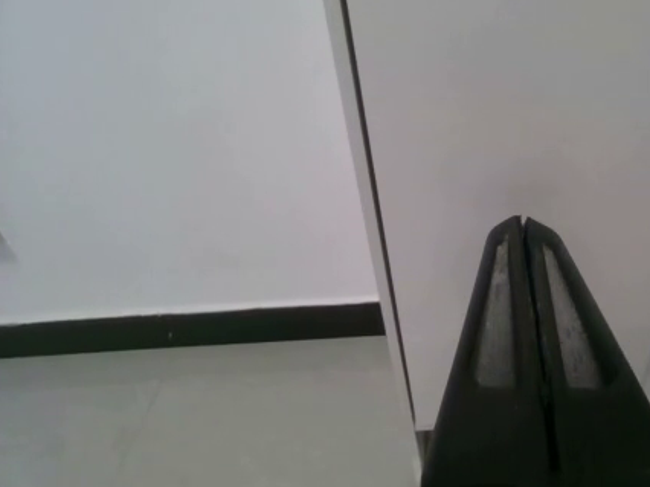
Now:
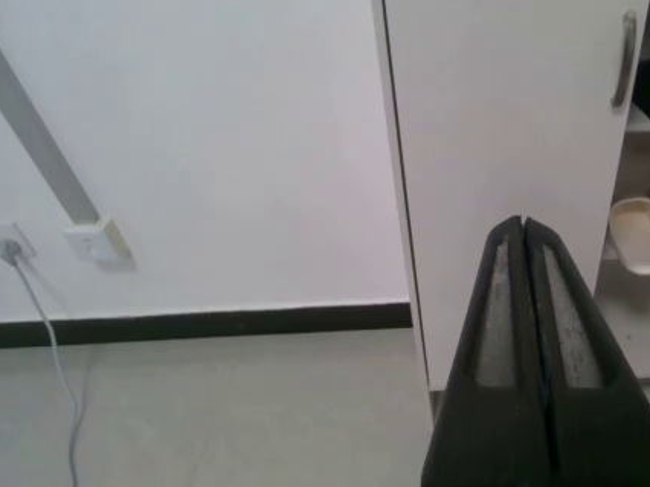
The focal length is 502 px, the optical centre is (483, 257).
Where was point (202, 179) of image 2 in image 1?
[85, 126]
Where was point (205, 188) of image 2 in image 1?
[91, 140]
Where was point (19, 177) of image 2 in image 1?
out of view
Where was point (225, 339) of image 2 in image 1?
[150, 352]
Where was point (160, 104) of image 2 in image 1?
out of view
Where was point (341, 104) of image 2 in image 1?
[276, 5]
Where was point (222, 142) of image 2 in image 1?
[105, 67]
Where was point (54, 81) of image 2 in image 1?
out of view
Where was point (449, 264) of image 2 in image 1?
[434, 235]
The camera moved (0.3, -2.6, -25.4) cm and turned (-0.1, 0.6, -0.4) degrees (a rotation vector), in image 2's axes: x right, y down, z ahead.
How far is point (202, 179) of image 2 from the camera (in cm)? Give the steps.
Same point in image 1: (85, 126)
Lens distortion: small
With the camera's turn undone = (85, 126) rotated by (0.1, -0.6, 0.4) degrees = (77, 121)
Disparity in x = 77 - 202 = -125 px
Pixels from centre = 77 - 483 = -406 px
Depth = (focal length · move right - pixels from centre · move ahead) / disparity = (502 · 0.3 - (-406) · (-25.4)) / (-125) = (150.6 - 10312.4) / (-125) = -10161.8 / (-125) = 81.3 cm
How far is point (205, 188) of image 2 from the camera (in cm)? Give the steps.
Same point in image 1: (91, 140)
Lens distortion: small
With the camera's turn undone = (91, 140) rotated by (0.1, -0.6, 0.4) degrees = (83, 135)
Disparity in x = 83 - 205 = -122 px
Pixels from centre = 83 - 483 = -400 px
Depth = (focal length · move right - pixels from centre · move ahead) / disparity = (502 · 0.3 - (-400) · (-25.4)) / (-122) = (150.6 - 10160) / (-122) = -10009.4 / (-122) = 82.0 cm
